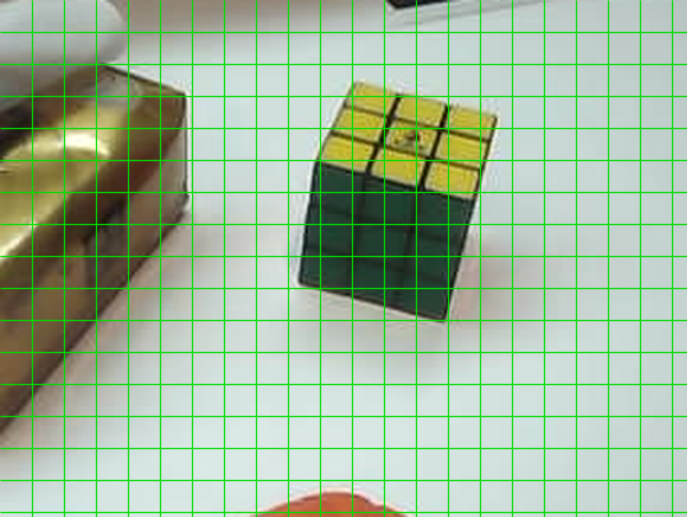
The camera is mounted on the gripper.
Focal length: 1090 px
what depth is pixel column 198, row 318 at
Roughly 390 millimeters.
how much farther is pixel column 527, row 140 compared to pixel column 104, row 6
Roughly 117 millimeters.
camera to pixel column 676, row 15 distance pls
Roughly 611 millimeters.
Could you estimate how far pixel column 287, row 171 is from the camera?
Roughly 461 millimeters.
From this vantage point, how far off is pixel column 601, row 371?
Roughly 395 millimeters.
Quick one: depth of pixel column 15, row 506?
Roughly 323 millimeters.
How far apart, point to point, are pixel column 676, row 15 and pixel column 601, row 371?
Roughly 293 millimeters.
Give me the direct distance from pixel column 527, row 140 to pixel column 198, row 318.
Roughly 192 millimeters.
